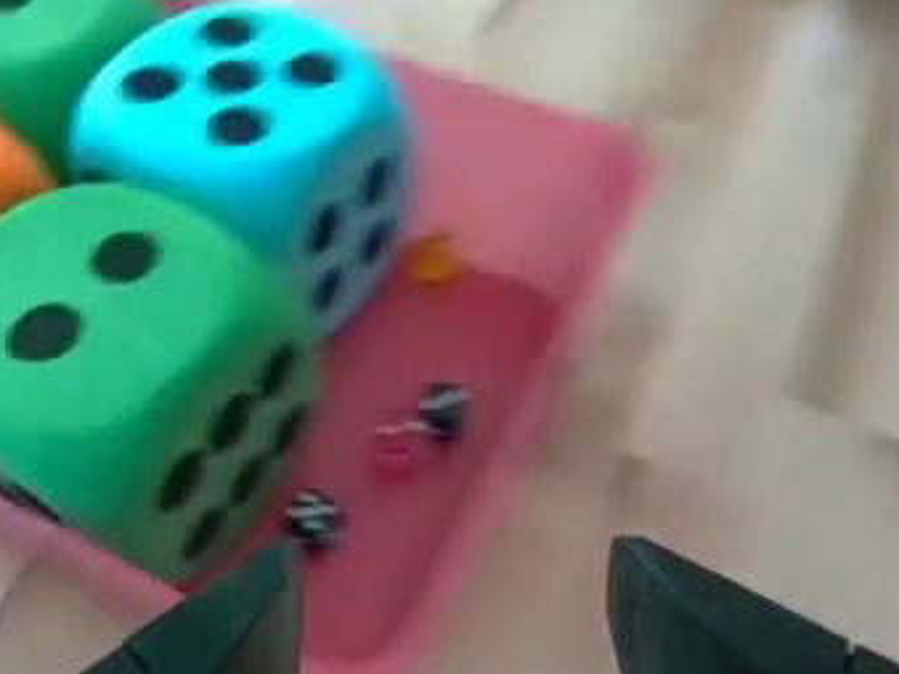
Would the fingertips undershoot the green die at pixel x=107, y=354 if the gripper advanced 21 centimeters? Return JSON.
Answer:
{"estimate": false}
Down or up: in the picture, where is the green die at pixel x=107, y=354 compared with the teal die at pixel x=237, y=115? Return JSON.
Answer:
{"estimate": "down"}
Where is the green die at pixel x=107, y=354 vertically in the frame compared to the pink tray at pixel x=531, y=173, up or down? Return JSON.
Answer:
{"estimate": "down"}
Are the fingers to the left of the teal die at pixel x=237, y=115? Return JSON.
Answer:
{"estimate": false}
